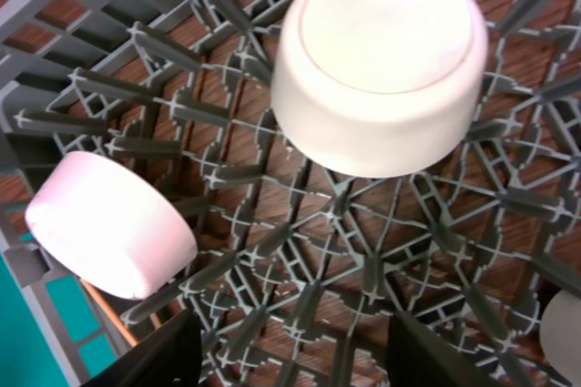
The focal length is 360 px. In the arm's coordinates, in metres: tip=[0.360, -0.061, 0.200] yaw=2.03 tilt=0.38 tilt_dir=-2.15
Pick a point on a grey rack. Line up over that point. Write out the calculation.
Grey rack: at (287, 266)
Going straight down, the gripper lands at: (342, 219)
Error right in the image ≈ -0.043 m
Error up in the image ≈ -0.040 m
Image right, in the arm's axes = (cos(yaw), sin(yaw)) = (cos(2.03), sin(2.03)) = (-0.443, 0.896)
Image up, in the arm's axes = (-sin(yaw), cos(yaw)) = (-0.896, -0.443)
Move = error right × image right + error up × image up = -0.043 × (-0.443, 0.896) + (-0.040) × (-0.896, -0.443) = (0.055, -0.021) m
Goal = tip + move = (0.360, -0.061) + (0.055, -0.021) = (0.415, -0.082) m
Distance to move = √(0.055² + (-0.021)²) = 0.059 m
Lined up before the move (within 0.02 m)? 0.059 ≥ 0.02, so no
